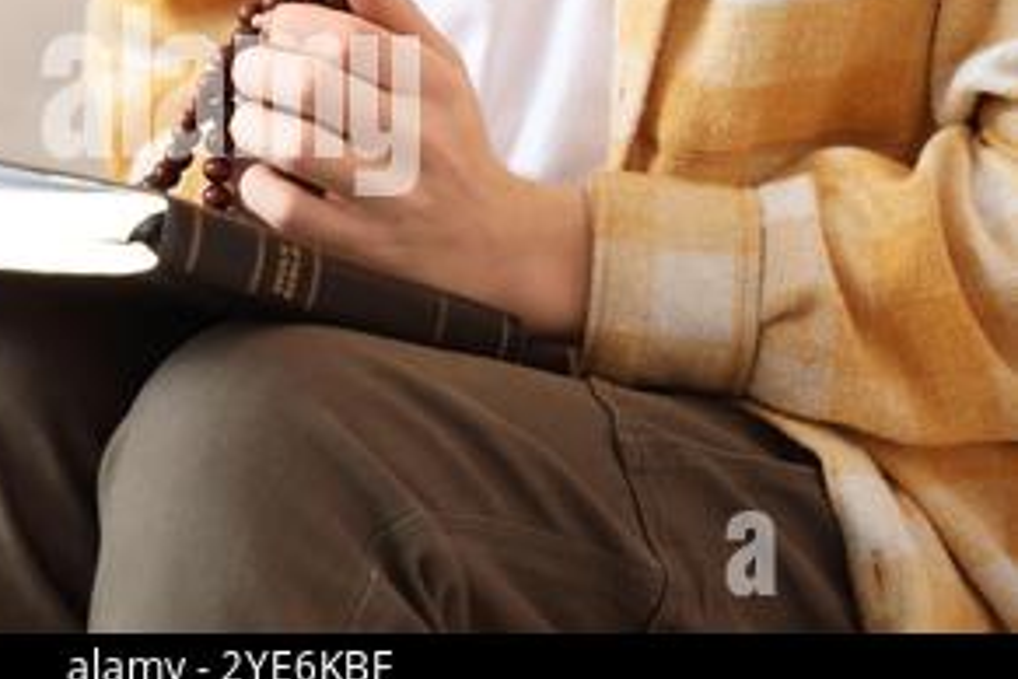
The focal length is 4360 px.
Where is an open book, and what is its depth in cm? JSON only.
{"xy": [117, 246], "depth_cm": 141.1}
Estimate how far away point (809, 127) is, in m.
1.624
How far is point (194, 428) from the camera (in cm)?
141.7
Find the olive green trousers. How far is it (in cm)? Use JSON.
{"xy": [281, 488], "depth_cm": 139.5}
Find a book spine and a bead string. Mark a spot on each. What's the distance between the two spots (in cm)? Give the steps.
Book spine: pixel (337, 292), depth ≈ 147.1 cm
Bead string: pixel (222, 99), depth ≈ 160.2 cm
Gap across the image ≈ 7.7 cm
Depth gap = 160.2 − 147.1 = 13.1 cm
Total distance = √(gap across the image² + depth gap²) = √(7.7² + 13.1²) = 15.2 cm
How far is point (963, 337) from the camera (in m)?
1.550
